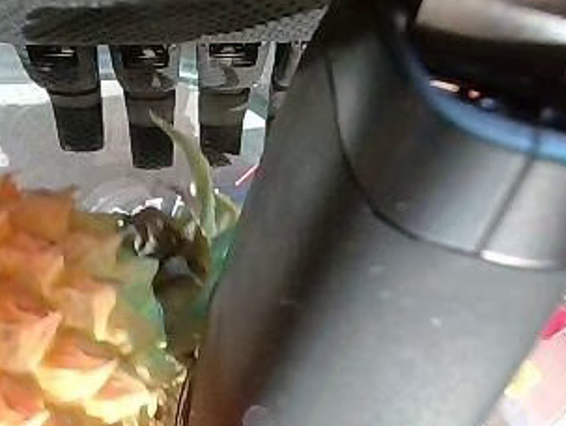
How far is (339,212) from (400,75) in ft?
0.046

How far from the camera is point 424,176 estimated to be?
5.3cm

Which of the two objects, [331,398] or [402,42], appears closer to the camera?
[402,42]

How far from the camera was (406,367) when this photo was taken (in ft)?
0.222

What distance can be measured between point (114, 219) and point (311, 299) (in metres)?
0.071

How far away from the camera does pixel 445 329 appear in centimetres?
6.4

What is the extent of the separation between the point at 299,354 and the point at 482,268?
0.078 feet

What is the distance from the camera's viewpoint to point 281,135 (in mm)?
64

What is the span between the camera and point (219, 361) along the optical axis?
0.084 metres

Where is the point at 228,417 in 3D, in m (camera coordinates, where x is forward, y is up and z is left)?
(0.083, -0.030, 0.008)

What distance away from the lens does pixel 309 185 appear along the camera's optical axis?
0.059m

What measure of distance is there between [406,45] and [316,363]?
0.124 feet

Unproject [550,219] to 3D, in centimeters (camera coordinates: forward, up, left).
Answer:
(5.5, -0.1, -2.3)

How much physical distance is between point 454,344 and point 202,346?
1.63 inches

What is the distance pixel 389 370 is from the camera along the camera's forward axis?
0.224ft

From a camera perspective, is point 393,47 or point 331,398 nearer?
point 393,47

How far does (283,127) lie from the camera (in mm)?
65

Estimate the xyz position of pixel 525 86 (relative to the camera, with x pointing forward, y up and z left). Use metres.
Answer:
(0.061, 0.012, -0.023)

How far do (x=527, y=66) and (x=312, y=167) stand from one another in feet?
0.074

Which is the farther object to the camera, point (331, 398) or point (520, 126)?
point (331, 398)

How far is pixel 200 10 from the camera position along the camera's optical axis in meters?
0.084
